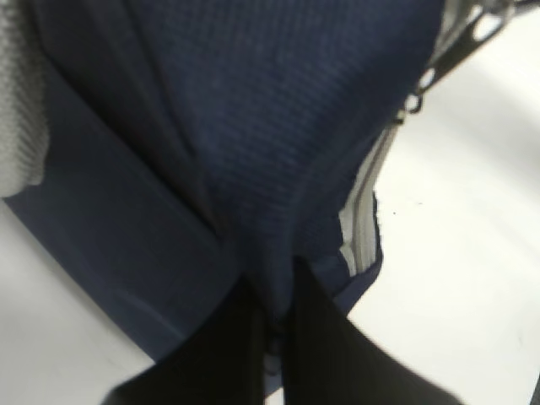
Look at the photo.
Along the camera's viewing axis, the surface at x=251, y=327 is 8.0 cm out.
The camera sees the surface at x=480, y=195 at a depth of 35.8 cm.
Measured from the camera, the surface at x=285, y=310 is 10.0 cm away.
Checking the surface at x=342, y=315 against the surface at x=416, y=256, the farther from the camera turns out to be the surface at x=416, y=256.
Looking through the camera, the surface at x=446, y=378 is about 27.5 cm away.
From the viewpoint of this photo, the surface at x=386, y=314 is 28.5 cm away.
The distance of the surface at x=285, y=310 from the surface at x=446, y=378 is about 22.9 cm.
